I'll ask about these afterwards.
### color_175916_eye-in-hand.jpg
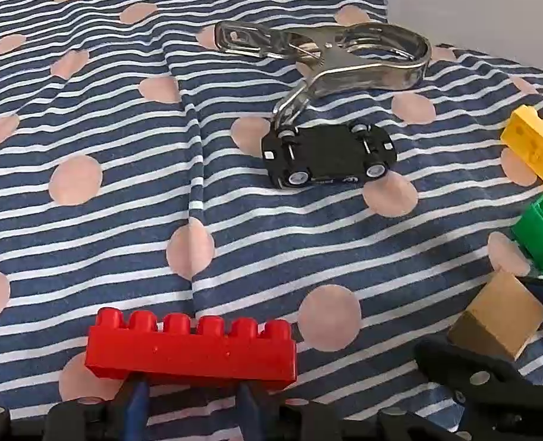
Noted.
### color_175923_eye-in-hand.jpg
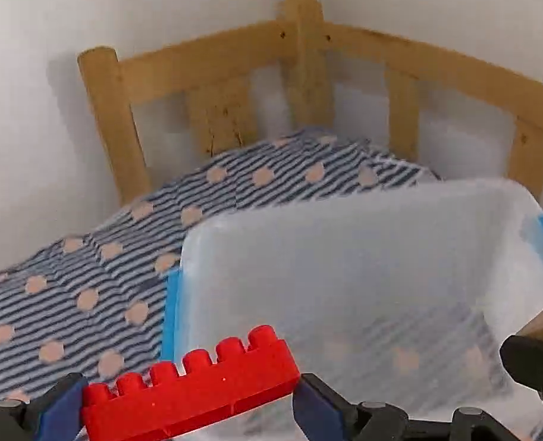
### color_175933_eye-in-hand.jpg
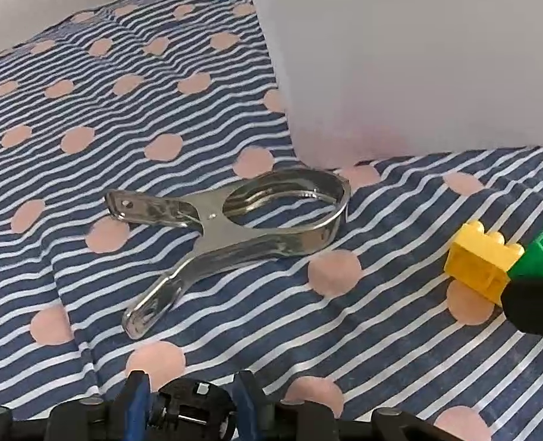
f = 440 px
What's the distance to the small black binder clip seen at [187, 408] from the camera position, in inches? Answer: It's about 5.1 inches away.
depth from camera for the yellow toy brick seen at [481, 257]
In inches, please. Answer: It's roughly 7.3 inches from the lens.
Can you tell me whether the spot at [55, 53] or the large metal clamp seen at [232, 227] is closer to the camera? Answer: The closer one is the large metal clamp seen at [232, 227].
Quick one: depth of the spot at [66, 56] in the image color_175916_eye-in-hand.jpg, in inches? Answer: Maybe 9.4 inches.
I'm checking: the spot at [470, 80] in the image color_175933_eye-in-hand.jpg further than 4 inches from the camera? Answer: Yes.
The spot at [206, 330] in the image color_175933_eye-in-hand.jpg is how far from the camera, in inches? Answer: Roughly 7.6 inches.
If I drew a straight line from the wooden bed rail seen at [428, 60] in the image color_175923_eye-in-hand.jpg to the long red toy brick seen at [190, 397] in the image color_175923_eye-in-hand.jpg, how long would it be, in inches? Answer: approx 17.5 inches
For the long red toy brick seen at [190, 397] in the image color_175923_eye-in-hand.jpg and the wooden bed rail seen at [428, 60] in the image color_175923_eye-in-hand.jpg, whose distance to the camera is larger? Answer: the wooden bed rail
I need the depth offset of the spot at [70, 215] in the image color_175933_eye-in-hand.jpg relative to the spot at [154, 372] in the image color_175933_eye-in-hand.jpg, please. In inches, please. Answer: About 2.8 inches further away.
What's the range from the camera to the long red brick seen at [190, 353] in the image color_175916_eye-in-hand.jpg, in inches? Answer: The camera is 5.2 inches from the long red brick seen at [190, 353] in the image color_175916_eye-in-hand.jpg.
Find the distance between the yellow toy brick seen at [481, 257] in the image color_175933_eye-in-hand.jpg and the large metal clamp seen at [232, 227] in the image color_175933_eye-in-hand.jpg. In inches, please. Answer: Close to 4.7 inches.
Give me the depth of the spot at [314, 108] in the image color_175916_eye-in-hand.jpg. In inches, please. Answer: Depth: 9.1 inches.
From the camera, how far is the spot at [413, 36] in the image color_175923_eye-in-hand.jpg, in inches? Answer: I'd estimate 19.1 inches.
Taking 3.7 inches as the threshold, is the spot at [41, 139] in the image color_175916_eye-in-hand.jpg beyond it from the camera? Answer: Yes.
